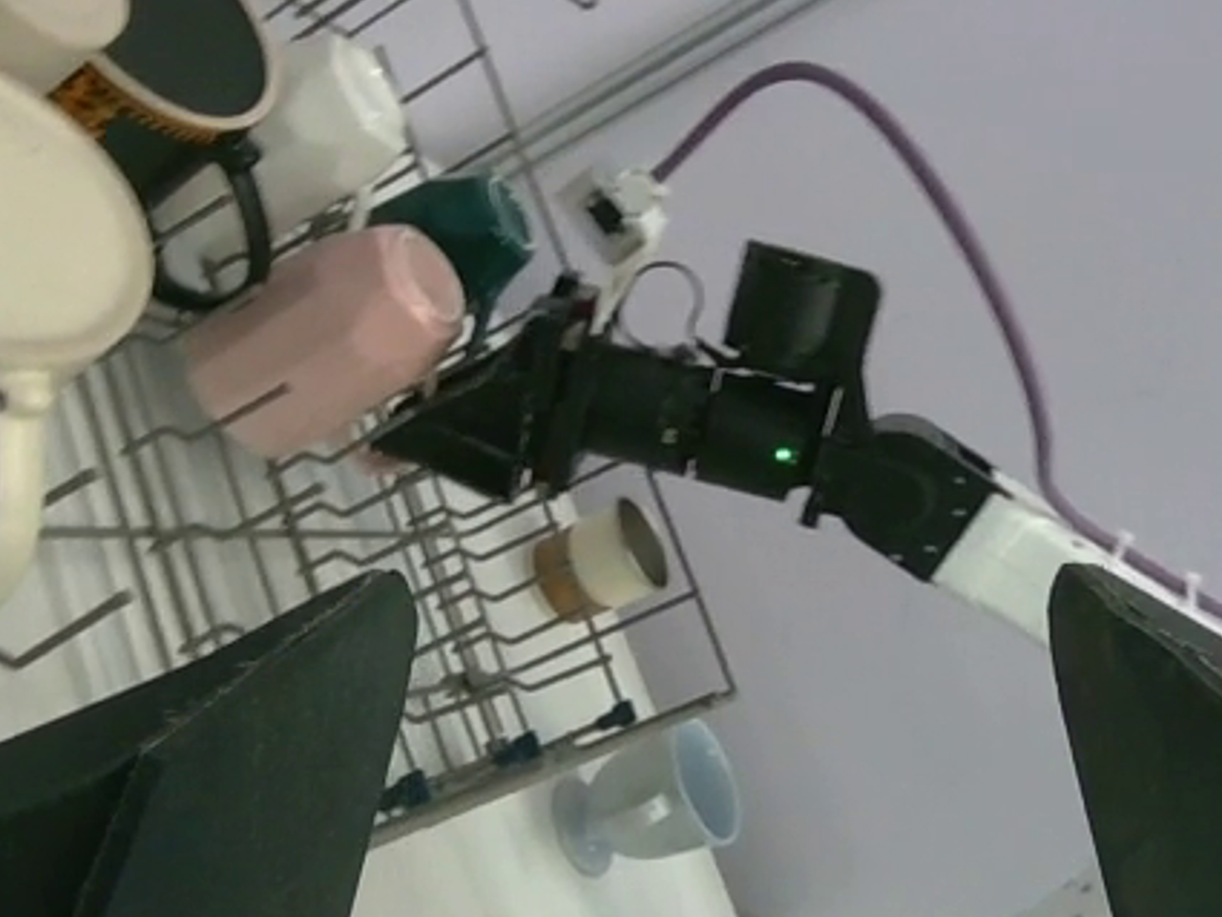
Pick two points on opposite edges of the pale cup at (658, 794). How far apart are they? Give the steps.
Actual size ~ 11.9 cm
Edges: (552, 821), (731, 776)
Size in pixels = sqrt((731 - 552)**2 + (821 - 776)**2) = 185 px
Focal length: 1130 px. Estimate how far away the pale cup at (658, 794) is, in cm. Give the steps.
Depth = focal length * actual size / size in pixels = 1130 * 11.9 / 185 = 72.7 cm
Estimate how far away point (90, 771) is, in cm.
8.1
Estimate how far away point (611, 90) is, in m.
1.012
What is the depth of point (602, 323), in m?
0.523
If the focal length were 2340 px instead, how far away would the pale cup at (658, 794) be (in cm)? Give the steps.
Depth = focal length * actual size / size in pixels = 2340 * 11.9 / 185 = 150.5 cm
